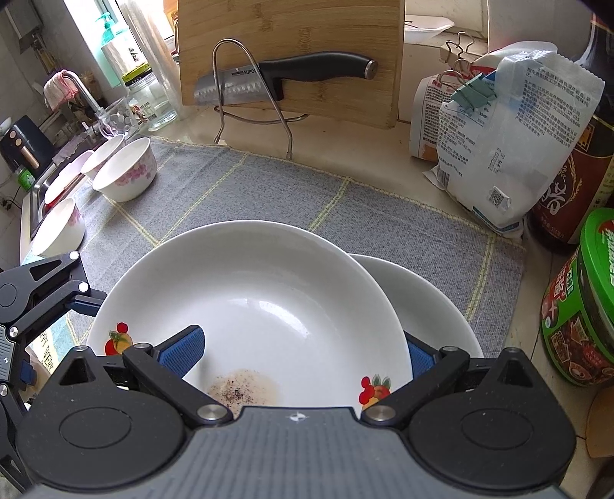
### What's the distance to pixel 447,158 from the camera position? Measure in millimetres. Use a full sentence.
Measured from the camera, pixel 447,158 is 203 mm away.

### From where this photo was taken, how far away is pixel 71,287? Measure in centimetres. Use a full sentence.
Pixel 71,287 sits 14.4 cm from the camera.

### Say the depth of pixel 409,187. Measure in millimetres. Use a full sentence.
The range from the camera to pixel 409,187 is 247 mm.

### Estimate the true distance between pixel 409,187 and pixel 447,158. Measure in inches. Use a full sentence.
Going straight from pixel 409,187 to pixel 447,158 covers 2.0 in.

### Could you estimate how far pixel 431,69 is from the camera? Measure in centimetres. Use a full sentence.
The camera sees pixel 431,69 at a depth of 21.4 cm.

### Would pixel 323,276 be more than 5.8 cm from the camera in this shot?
yes

